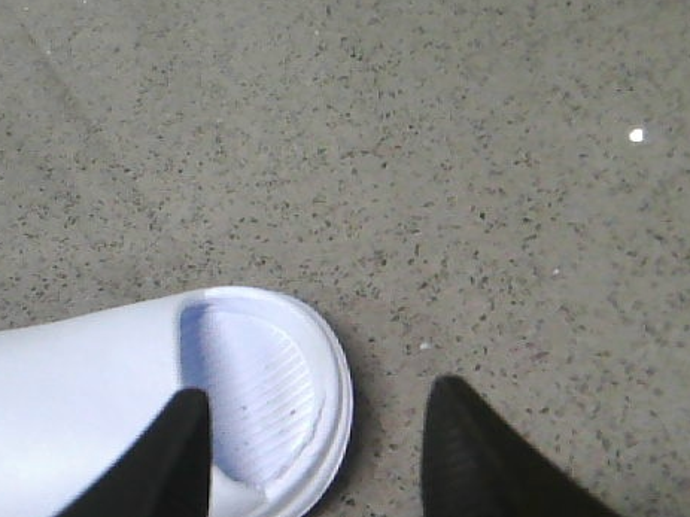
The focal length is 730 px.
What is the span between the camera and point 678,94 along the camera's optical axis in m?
0.29

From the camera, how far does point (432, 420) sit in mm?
108

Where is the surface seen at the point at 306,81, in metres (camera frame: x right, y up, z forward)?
(-0.020, 0.090, 0.366)

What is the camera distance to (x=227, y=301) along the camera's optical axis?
0.26m

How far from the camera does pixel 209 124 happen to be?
366 millimetres

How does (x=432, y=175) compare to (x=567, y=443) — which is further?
(x=432, y=175)

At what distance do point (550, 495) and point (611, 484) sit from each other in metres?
0.15

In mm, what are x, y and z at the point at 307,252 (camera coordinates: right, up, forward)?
(-15, 2, 297)

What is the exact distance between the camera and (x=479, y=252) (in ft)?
0.90

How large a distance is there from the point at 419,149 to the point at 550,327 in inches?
4.06

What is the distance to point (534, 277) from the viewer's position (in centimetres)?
26.1

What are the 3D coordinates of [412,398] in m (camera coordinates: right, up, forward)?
(0.022, -0.047, 0.246)

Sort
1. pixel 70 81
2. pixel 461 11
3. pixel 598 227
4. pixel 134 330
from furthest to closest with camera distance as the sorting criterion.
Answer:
pixel 70 81, pixel 461 11, pixel 598 227, pixel 134 330

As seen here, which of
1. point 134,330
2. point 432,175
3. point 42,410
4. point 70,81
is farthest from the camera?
point 70,81

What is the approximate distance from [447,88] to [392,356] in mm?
139

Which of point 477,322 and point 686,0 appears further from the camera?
point 686,0

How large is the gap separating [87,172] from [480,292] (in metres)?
0.22

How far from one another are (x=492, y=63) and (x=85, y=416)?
23.1cm

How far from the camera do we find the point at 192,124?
37.0 cm

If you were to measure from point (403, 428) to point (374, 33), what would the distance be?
0.22 meters

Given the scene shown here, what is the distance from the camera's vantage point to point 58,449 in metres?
0.21

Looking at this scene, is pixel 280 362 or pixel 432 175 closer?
pixel 280 362

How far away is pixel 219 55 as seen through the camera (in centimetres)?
40.1
